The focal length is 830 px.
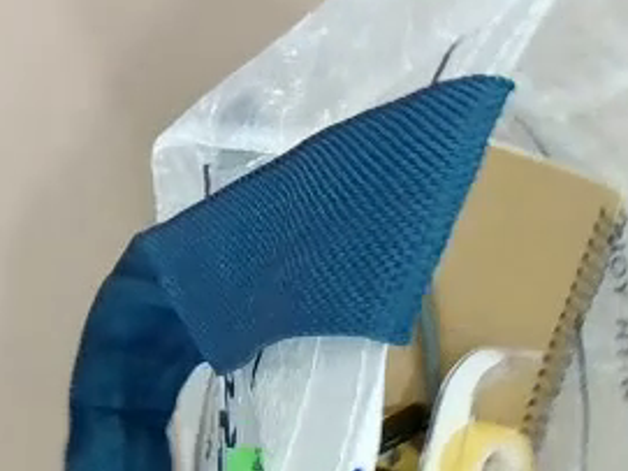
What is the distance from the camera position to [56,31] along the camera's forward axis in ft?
1.259

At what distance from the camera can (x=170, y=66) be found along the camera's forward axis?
15.73 inches

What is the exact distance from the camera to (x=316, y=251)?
13.2cm

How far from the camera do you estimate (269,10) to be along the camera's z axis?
16.52 inches

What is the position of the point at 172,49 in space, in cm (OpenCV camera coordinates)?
(-6.9, -9.2, 40.1)

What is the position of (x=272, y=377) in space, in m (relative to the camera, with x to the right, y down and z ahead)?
(-0.007, 0.024, 0.138)

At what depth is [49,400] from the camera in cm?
36.4

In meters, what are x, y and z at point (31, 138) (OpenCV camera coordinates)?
(-0.131, -0.047, 0.375)

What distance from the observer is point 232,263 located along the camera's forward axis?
14.9 cm

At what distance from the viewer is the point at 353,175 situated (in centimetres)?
12.9

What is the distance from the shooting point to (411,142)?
123 mm

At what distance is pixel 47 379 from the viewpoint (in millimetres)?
365
